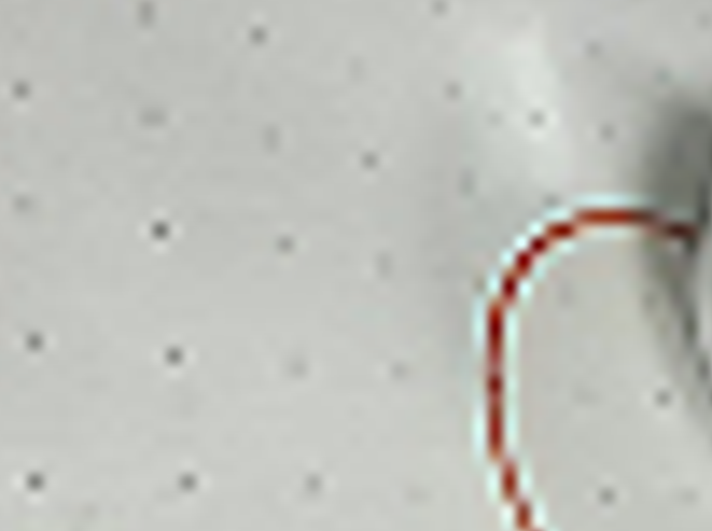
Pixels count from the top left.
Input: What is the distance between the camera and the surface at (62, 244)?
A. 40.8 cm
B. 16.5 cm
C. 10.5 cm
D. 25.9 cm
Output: D
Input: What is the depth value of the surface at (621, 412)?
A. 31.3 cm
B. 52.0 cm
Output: A
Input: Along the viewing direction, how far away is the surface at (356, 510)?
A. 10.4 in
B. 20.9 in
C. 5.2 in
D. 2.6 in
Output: A
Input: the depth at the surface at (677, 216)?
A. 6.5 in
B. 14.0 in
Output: B
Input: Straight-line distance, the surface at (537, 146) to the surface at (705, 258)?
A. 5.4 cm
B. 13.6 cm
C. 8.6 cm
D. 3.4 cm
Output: A
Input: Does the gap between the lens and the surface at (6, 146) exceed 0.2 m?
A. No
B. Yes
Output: B
